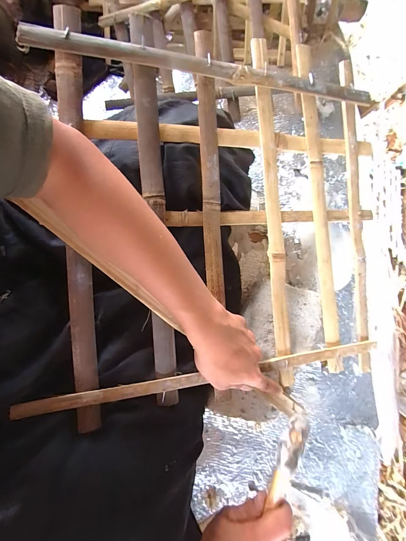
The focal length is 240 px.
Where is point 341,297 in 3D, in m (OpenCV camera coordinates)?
(0.277, 0.048, 0.514)

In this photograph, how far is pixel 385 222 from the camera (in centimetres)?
106.5

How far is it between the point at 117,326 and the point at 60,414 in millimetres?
116

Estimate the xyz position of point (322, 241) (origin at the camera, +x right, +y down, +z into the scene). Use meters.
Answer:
(0.192, -0.051, 0.398)

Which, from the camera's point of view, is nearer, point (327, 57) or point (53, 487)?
point (53, 487)

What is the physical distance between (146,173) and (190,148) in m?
0.072

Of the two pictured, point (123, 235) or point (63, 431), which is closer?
point (123, 235)

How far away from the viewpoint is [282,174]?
0.518 m

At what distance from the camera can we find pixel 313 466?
474 mm

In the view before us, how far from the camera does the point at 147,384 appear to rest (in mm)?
337

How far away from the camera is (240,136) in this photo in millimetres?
345

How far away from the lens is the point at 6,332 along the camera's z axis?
11.76 inches

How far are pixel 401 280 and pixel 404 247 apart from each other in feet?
0.540

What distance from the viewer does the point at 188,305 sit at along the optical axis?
0.261 m

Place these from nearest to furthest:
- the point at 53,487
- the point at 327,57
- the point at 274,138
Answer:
the point at 53,487 → the point at 274,138 → the point at 327,57

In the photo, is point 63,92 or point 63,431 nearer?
point 63,92

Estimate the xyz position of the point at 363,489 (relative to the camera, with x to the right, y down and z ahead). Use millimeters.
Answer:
(273, 367, 483)

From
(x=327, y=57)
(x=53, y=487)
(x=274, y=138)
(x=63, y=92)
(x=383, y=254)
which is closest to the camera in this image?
(x=63, y=92)

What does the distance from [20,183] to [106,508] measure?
34.4 cm

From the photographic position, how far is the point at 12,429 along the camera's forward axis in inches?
11.37

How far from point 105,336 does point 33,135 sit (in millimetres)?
263

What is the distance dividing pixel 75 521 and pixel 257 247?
1.547 ft

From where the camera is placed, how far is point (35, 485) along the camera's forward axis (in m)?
0.281
